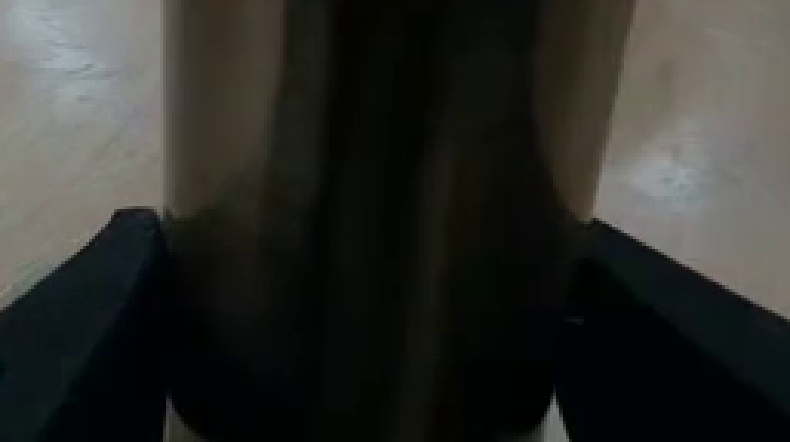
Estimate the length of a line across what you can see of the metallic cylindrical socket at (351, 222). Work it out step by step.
Actual span ~ 3.7 cm
Opposite edges: (167, 206), (578, 242)
Span in the image = sqrt((578 - 167)**2 + (242 - 206)**2) = 413 px
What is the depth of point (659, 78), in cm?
22.6
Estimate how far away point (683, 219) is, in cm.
17.6
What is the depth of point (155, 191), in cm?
17.8
